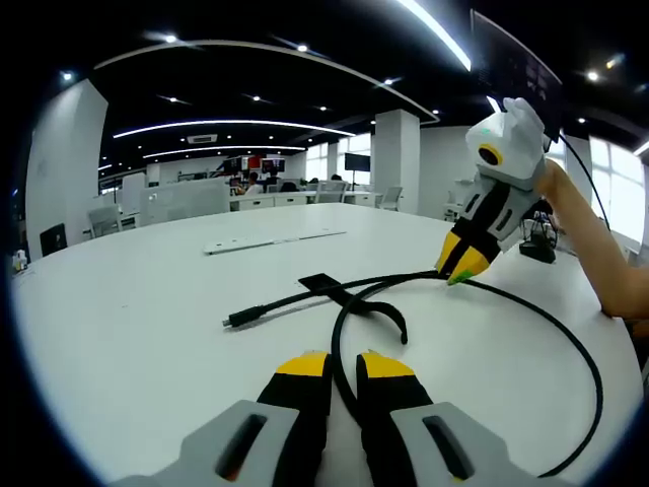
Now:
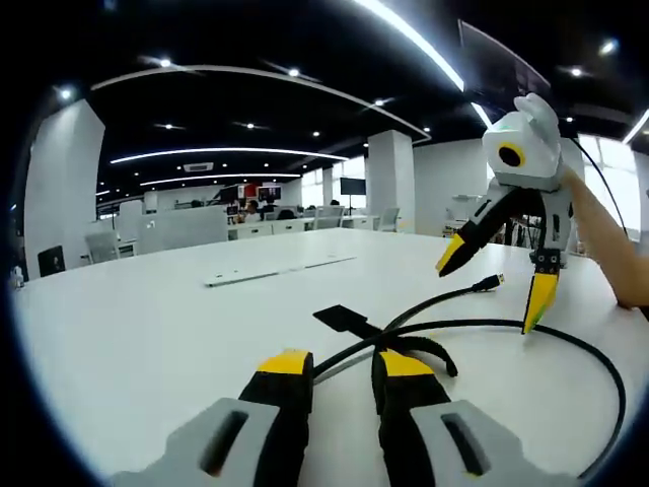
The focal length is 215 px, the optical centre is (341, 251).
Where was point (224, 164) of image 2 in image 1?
[228, 136]
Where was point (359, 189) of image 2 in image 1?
[363, 165]
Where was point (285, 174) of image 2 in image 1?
[290, 146]
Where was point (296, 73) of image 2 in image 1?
[305, 48]
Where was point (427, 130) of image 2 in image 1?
[436, 112]
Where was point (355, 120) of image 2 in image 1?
[363, 97]
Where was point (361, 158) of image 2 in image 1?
[368, 135]
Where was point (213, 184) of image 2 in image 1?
[217, 155]
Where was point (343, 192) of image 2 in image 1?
[347, 167]
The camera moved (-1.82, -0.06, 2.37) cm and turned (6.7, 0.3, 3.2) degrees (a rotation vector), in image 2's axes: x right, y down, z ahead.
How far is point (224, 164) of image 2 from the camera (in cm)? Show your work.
Same point in image 1: (228, 136)
Lens distortion: too large to triangulate
Depth by eye: about 535.1 cm
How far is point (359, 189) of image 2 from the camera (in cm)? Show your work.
Same point in image 1: (363, 165)
Lens distortion: small
Corrected for the turn = (363, 165) rotated by (-6.7, -0.3, -3.2) degrees = (357, 192)
Shift in y = 192 - 189 = 3 px, too small to triangulate
Depth by eye: about 430.2 cm
